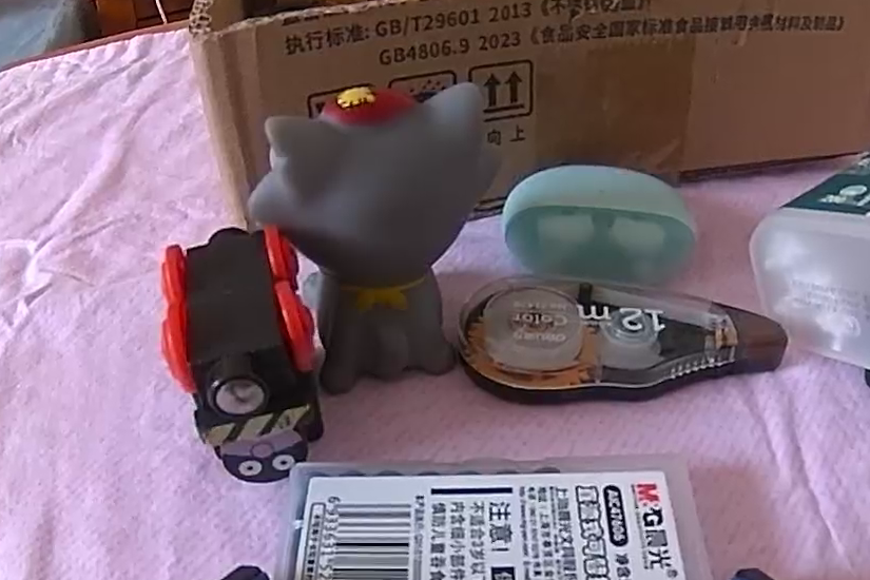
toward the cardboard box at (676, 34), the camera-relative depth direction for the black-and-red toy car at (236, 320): farther
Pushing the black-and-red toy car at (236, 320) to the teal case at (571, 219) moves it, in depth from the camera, farther
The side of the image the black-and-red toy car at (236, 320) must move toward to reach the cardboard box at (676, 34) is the right.
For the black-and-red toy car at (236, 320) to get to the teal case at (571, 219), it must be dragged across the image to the right.
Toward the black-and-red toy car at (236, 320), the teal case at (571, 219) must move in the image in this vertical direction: down.
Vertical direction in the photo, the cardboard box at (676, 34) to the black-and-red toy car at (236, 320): down.
